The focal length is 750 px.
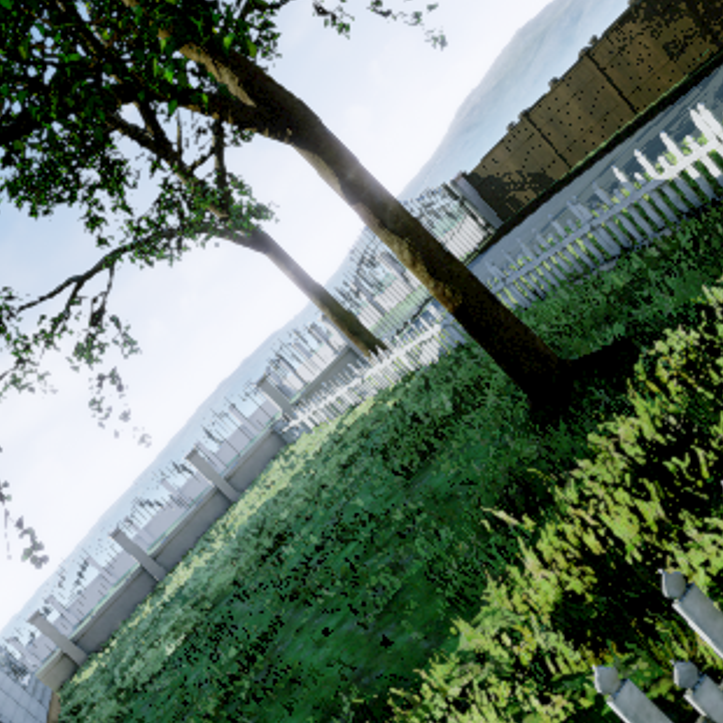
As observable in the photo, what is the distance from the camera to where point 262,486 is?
20130 mm

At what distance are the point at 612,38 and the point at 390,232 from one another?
708 inches

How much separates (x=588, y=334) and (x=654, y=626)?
199 inches

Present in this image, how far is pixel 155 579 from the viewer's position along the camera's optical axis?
2146cm

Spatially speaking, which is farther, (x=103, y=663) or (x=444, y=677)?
(x=103, y=663)

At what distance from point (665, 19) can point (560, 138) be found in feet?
15.4

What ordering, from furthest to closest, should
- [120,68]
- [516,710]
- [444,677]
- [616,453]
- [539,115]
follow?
1. [539,115]
2. [616,453]
3. [444,677]
4. [120,68]
5. [516,710]

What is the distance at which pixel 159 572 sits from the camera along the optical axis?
70.4 ft

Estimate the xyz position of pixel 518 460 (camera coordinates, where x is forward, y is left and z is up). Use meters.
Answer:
(7.15, -1.46, -0.98)

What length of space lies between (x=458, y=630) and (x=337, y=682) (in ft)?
4.38

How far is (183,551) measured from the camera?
867 inches

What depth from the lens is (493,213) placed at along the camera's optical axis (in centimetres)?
2926

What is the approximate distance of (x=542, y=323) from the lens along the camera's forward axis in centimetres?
1084

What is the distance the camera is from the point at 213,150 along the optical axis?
752 inches

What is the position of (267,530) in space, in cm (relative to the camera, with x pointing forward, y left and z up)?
(1420, 187, -334)

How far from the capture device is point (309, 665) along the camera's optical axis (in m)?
6.66

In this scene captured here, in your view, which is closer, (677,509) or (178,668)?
(677,509)

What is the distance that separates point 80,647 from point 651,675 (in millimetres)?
20430

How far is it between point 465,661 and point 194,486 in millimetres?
46210

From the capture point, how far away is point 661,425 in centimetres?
540

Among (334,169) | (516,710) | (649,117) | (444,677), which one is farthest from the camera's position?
(649,117)

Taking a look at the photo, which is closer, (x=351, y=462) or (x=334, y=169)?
(x=334, y=169)

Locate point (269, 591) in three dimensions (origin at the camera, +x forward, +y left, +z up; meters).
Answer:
(10.29, 1.34, -3.33)
